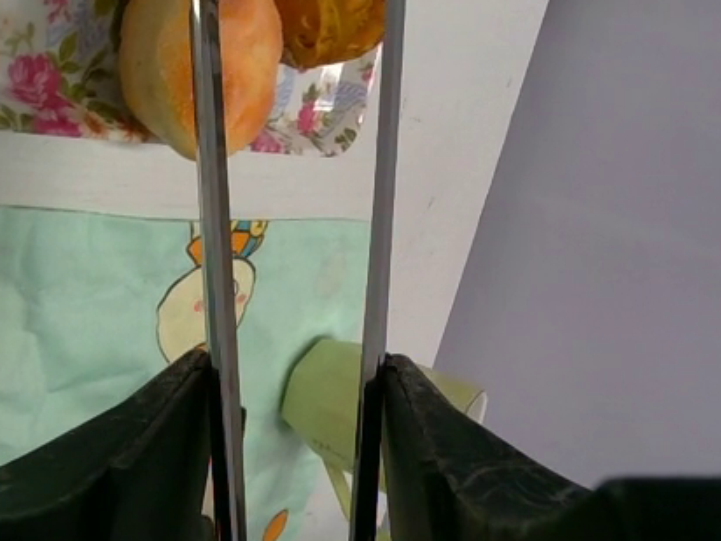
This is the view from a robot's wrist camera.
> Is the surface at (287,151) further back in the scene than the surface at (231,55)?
yes
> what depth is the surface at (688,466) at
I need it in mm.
714 millimeters
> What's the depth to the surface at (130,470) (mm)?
91 millimeters
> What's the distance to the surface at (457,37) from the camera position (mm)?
496 millimeters
